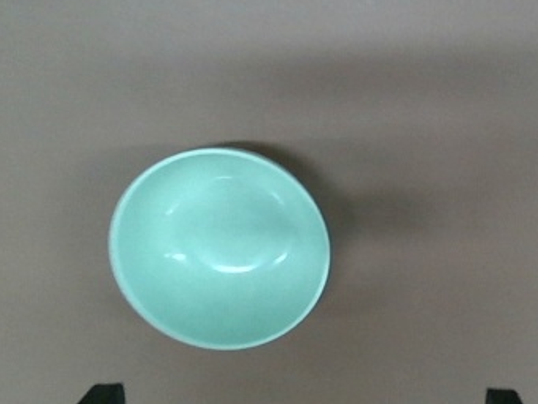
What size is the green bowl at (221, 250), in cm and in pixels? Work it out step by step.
Real size ≈ 14.0 cm
Opposite edges: (109, 249), (330, 249)
Size in pixels = 330 - 109 = 221 px
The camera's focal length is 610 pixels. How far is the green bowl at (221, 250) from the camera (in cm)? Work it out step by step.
Depth = focal length * real size / size in pixels = 610 * 14.0 / 221 = 38.6 cm
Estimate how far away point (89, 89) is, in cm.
39.8
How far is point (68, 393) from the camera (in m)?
0.468
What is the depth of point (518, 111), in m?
0.406
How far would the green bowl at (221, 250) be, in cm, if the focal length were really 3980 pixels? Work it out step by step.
Depth = focal length * real size / size in pixels = 3980 * 14.0 / 221 = 252.1 cm
